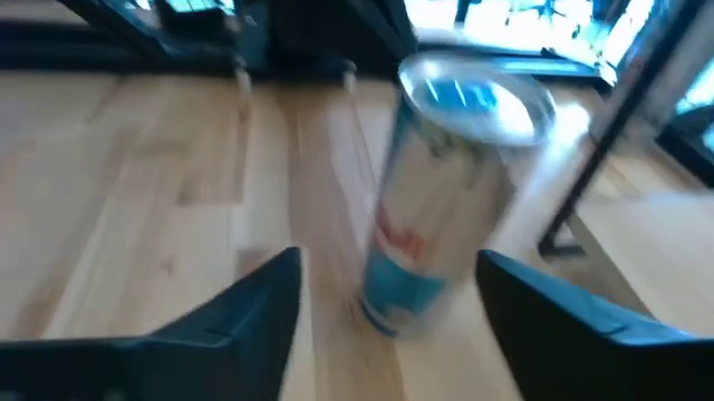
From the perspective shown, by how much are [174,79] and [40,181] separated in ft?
0.518

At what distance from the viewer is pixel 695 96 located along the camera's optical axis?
36.5cm

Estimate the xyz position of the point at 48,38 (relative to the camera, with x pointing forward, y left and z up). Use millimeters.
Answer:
(353, 311, 161)

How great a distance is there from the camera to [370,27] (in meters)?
0.166

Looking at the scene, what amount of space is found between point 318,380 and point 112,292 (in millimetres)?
124

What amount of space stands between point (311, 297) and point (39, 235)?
0.170 meters

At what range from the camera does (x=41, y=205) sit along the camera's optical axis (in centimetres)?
23.2

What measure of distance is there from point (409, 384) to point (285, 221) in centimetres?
12.8

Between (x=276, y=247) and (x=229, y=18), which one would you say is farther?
(x=229, y=18)

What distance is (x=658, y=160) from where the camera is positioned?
35.0 cm

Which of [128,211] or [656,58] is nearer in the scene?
[656,58]

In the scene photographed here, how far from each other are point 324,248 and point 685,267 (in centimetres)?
20.5

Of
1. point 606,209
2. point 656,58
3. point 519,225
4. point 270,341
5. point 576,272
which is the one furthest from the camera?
point 519,225

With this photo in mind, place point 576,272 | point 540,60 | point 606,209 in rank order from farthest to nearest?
point 540,60 > point 576,272 > point 606,209

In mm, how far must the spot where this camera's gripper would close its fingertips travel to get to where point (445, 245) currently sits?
37

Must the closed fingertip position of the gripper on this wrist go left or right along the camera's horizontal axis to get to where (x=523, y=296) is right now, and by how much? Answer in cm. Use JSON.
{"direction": "right", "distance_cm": 2.5}

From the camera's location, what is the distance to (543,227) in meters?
0.270

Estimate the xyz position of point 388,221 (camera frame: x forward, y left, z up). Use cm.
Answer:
(14.8, -1.0, -0.8)

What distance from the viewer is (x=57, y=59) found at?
33.8 centimetres

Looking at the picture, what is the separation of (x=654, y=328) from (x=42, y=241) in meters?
0.286

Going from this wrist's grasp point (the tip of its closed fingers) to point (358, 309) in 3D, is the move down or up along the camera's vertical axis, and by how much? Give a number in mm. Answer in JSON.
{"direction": "down", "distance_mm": 43}

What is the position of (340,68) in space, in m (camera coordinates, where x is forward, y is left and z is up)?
(0.376, 0.024, 0.139)

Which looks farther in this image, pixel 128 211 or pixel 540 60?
pixel 540 60

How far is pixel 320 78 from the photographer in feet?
1.249

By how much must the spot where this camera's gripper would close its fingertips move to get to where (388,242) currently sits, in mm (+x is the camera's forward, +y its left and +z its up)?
(44, 0, 1)

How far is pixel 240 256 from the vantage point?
0.732 ft

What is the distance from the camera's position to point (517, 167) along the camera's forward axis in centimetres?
11.4
